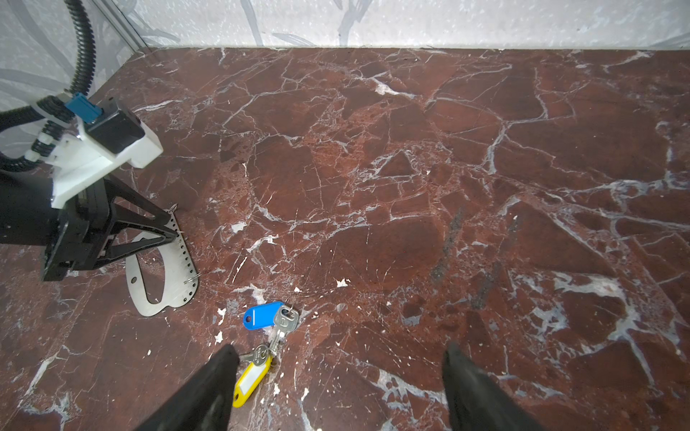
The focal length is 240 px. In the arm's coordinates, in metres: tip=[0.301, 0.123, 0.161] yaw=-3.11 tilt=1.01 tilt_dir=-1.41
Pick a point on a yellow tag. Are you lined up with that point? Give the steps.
Yellow tag: at (250, 384)
Where the gripper would land if lowered vertically: (367, 362)
Gap right in the image ~ -0.110 m
Gap up in the image ~ -0.017 m
Image right, in the arm's axes = (cos(yaw), sin(yaw)) = (cos(-3.11), sin(-3.11)) = (-1.000, -0.032)
Image up, in the arm's axes = (-sin(yaw), cos(yaw)) = (0.032, -1.000)
Move = gap right * image right + gap up * image up = -0.110 * (-1.000, -0.032) + (-0.017) * (0.032, -1.000) = (0.109, 0.021) m
Goal = tip + move = (0.301, 0.123) + (0.109, 0.021) = (0.410, 0.144) m
Distance to move = sqrt(0.109**2 + 0.021**2) = 0.111 m
Lined up (within 0.02 m)? 0.111 >= 0.02, so no
